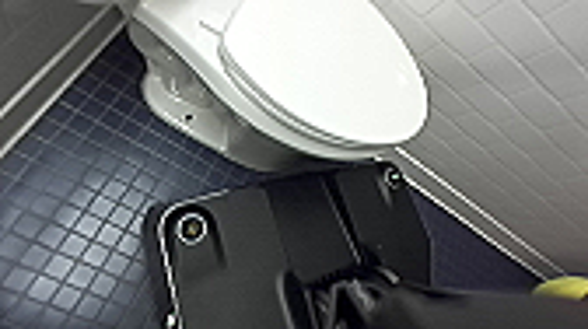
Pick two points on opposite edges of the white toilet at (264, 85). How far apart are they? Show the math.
Real size ≈ 71.1 cm
Edges: (145, 85), (421, 85)
Size in pixels = 421 - 145 = 276 px
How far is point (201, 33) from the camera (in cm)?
52.1
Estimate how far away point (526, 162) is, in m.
0.987
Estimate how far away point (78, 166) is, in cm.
77.7
